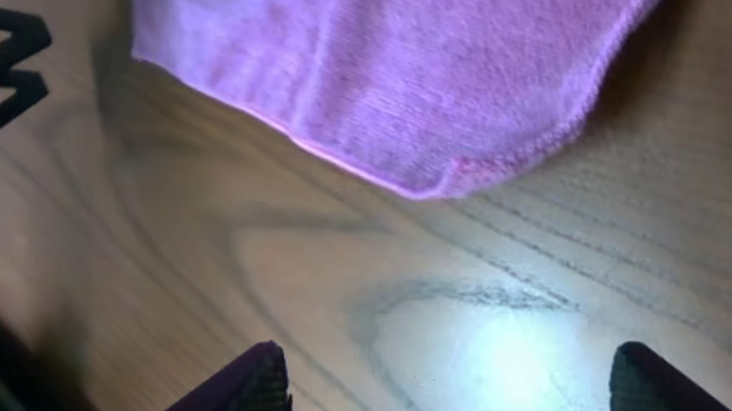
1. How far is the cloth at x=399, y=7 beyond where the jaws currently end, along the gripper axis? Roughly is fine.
6 inches from the fingertips.
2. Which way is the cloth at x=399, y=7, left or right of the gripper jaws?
Hmm, left.
